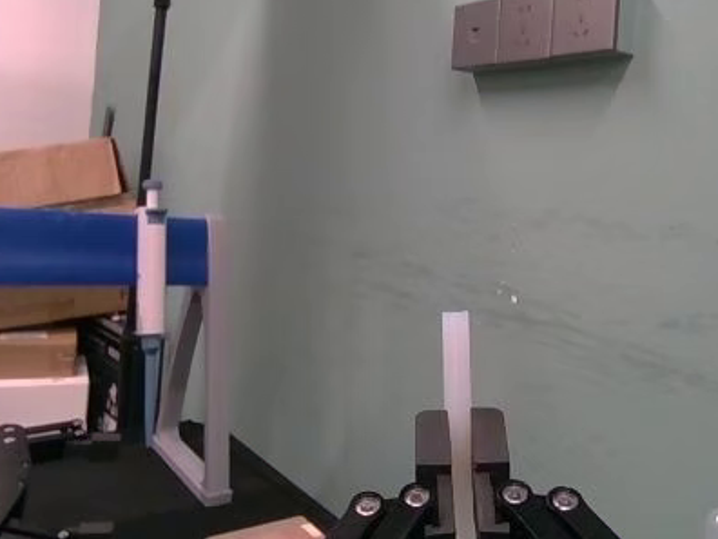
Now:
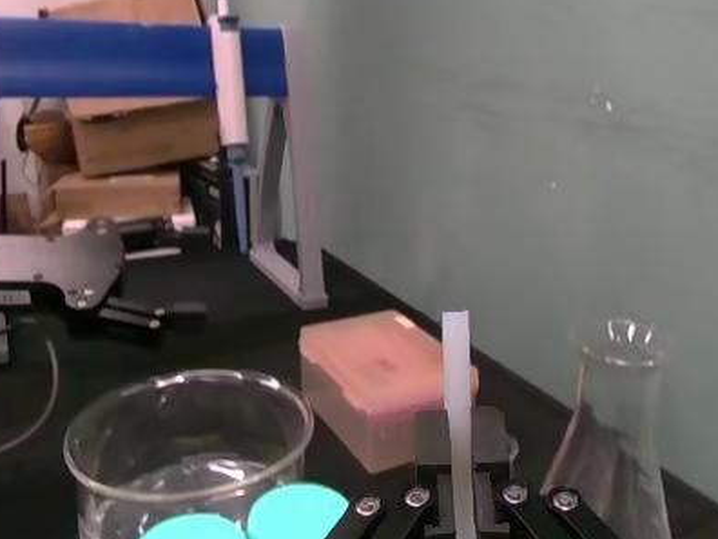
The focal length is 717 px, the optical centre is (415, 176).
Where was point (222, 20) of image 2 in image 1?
[149, 213]
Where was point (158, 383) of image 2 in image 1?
out of view
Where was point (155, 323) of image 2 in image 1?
out of view
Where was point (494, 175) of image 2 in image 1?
[403, 356]
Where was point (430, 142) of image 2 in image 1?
[342, 318]
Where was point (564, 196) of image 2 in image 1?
[471, 383]
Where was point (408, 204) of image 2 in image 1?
[317, 379]
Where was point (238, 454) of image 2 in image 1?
out of view
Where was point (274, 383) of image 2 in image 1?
out of view
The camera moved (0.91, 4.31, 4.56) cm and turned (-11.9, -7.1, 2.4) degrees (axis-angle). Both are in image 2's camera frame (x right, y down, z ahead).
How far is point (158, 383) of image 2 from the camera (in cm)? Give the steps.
Same point in image 1: out of view, so can't triangulate
Estimated depth ≈ 32.0 cm
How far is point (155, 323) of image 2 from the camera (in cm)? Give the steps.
Same point in image 1: out of view, so can't triangulate
Estimated depth ≈ 40.7 cm
